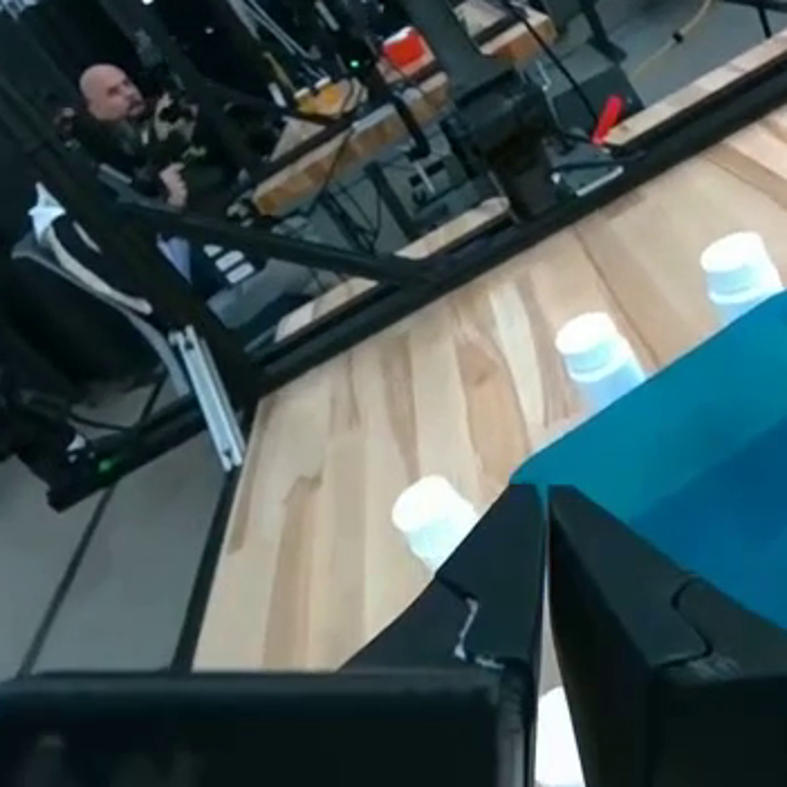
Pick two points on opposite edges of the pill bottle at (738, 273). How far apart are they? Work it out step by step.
Actual size ~ 3.7 cm
Edge pixels: (707, 289), (769, 258)
Size in pixels = sqrt((769 - 707)**2 + (289 - 258)**2) = 69 px
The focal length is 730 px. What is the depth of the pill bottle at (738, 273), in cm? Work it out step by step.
Depth = focal length * actual size / size in pixels = 730 * 3.7 / 69 = 39.1 cm
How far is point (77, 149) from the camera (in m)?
0.653
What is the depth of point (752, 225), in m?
0.564
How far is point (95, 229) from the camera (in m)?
0.669
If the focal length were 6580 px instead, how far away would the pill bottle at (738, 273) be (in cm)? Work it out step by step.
Depth = focal length * actual size / size in pixels = 6580 * 3.7 / 69 = 352.8 cm
